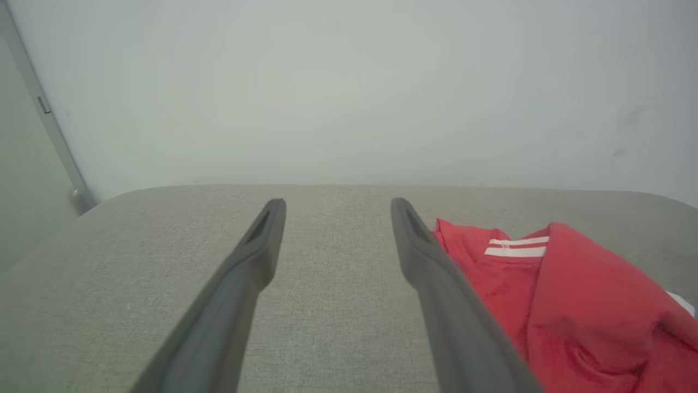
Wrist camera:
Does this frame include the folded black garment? No
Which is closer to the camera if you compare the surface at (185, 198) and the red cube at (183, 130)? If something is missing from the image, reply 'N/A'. N/A
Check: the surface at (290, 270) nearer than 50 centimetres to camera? Yes
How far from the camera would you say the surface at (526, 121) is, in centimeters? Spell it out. Sixty-two centimetres
